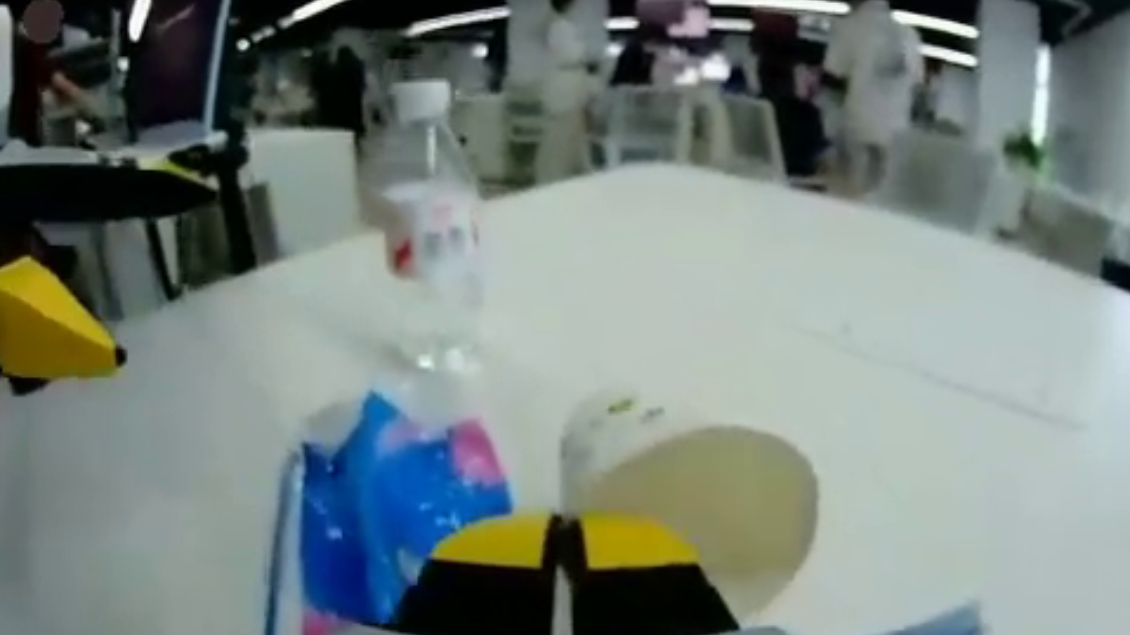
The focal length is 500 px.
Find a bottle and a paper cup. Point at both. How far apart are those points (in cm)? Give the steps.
Bottle: at (418, 178), depth ≈ 27.1 cm
Paper cup: at (727, 485), depth ≈ 11.7 cm
Offset across the image ≈ 16.7 cm
Depth offset = 27.1 − 11.7 = 15.4 cm
Total distance = √(offset across the image² + depth offset²) = √(16.7² + 15.4²) = 22.7 cm
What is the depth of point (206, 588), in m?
0.148
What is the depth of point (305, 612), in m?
0.144
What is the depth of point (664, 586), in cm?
7.3
